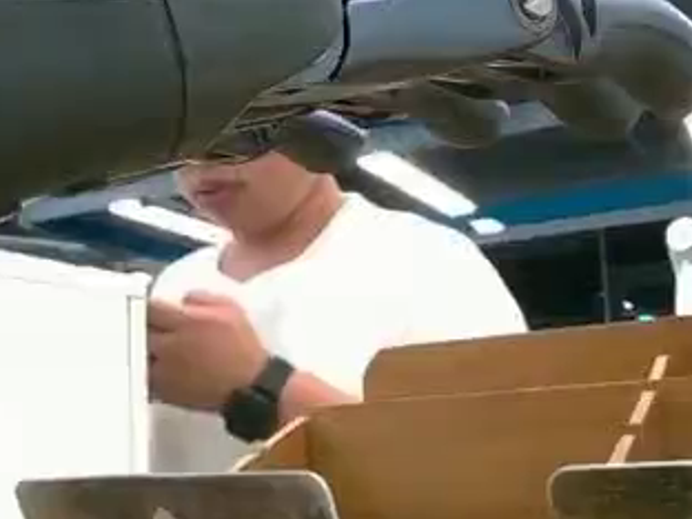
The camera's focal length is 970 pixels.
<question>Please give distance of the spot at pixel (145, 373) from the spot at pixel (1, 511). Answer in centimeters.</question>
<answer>15.3 cm.</answer>
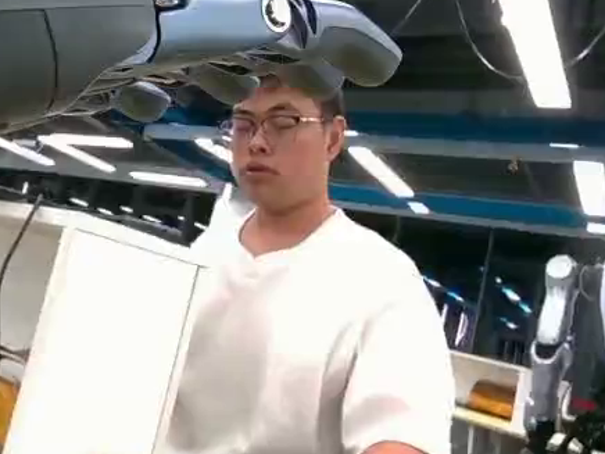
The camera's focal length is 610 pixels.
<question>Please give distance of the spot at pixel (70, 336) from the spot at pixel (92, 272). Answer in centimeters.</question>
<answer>6.2 cm.</answer>
